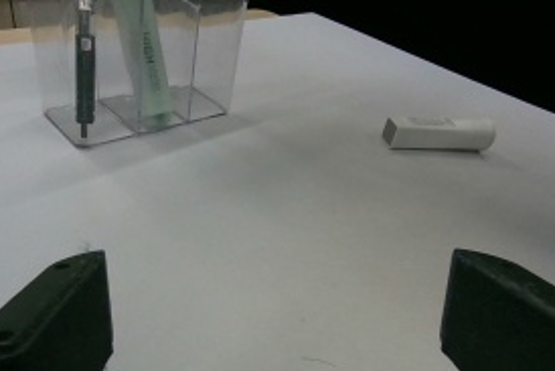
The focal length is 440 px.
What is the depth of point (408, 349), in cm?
20.1
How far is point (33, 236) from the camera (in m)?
0.214
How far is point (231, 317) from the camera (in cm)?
19.8
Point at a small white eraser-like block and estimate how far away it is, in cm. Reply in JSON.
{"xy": [440, 132], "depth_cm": 34.5}
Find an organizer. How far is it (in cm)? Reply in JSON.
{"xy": [148, 69], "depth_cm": 27.3}
